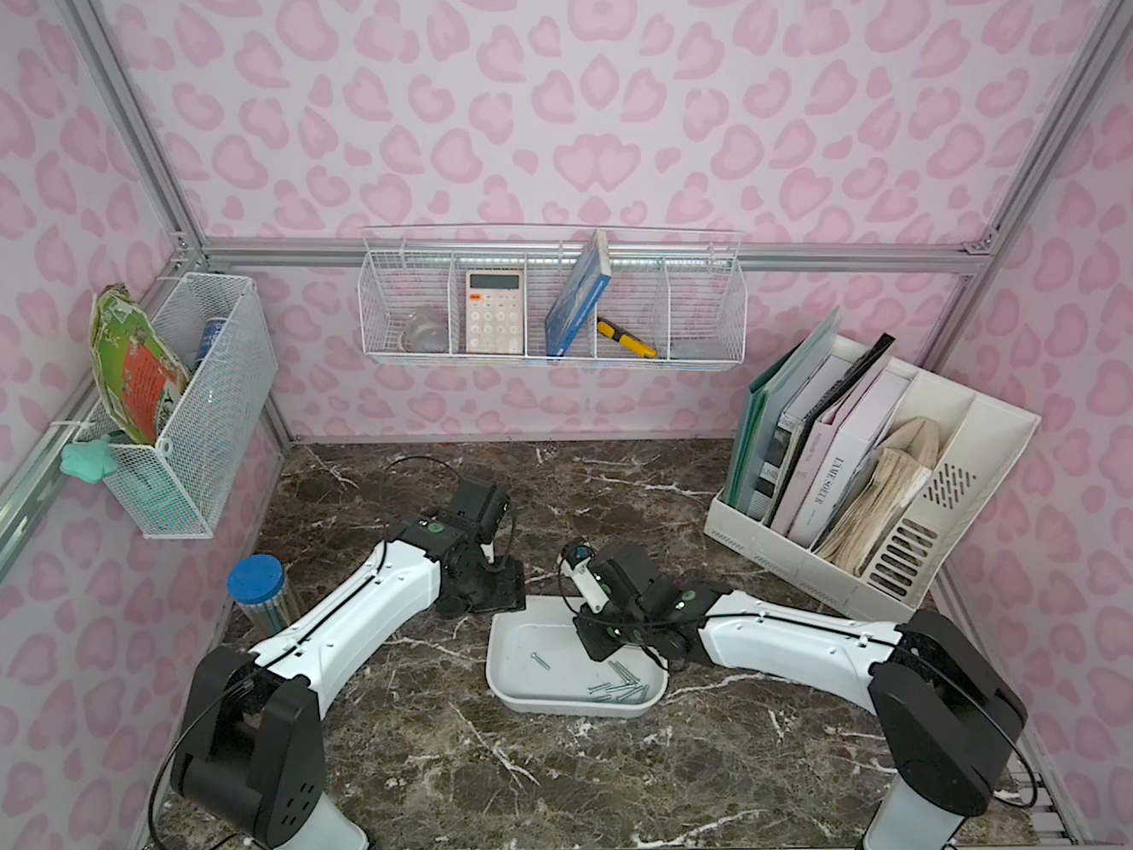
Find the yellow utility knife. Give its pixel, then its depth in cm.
(606, 329), 100.5 cm
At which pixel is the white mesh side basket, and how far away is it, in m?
(179, 484), 0.743 m
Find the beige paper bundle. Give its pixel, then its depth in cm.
(901, 468), 88.2 cm
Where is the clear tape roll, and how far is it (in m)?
(420, 337), 0.956 m
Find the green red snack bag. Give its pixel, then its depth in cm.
(136, 370), 76.8 cm
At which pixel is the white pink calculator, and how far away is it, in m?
(494, 299), 0.971 m
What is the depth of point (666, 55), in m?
0.80
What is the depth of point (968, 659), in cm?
49.0
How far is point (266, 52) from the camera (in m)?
0.79
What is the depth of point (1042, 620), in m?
0.91
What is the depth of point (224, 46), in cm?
78.1
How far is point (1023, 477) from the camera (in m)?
0.95
